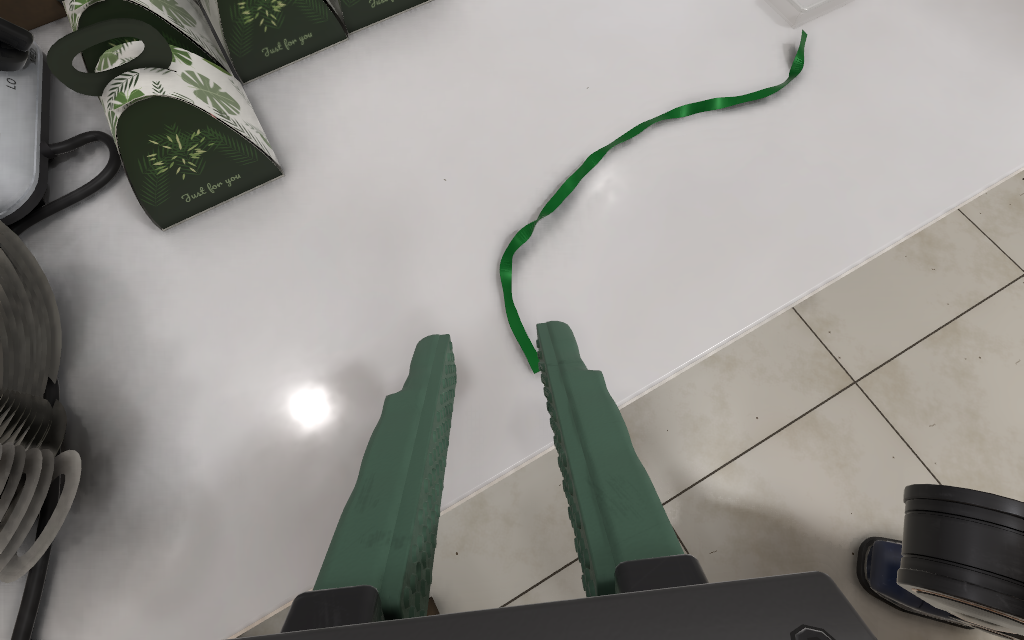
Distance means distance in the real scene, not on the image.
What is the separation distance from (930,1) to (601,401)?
35.5cm

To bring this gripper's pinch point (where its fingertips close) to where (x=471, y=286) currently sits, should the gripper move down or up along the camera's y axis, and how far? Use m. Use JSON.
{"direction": "up", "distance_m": 0.027}

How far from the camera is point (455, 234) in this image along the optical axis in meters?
0.247

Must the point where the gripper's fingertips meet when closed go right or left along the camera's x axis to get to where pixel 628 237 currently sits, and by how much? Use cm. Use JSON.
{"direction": "right", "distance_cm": 6.3}

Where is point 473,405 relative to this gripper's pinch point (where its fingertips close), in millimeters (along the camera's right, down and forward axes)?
(-11, 27, 49)

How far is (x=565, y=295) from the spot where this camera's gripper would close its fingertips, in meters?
0.076

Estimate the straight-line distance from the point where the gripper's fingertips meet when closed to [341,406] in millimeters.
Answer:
91

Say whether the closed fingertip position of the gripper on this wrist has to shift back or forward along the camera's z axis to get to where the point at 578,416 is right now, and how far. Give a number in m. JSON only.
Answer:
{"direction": "back", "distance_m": 0.058}

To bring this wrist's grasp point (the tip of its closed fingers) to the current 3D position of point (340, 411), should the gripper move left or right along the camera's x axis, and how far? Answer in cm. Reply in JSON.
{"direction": "left", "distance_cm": 7.1}

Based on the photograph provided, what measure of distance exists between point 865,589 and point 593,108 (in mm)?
941

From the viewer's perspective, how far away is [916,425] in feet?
2.951

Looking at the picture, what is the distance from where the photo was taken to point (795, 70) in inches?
10.77

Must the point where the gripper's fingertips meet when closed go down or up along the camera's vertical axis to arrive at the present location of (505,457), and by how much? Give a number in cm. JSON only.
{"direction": "down", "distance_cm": 4.8}

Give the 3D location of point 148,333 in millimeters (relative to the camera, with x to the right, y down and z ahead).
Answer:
(-173, 6, 234)

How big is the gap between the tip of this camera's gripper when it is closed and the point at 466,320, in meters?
0.066

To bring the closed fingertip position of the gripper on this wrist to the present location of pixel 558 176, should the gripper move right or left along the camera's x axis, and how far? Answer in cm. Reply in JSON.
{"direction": "right", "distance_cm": 3.0}

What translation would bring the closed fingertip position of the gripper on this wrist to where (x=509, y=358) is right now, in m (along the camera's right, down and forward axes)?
(0.004, 0.007, 0.056)

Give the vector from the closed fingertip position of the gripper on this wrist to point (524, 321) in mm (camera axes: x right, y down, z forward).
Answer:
(11, -10, 62)

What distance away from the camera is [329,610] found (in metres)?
0.068

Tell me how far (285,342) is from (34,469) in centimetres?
9.4
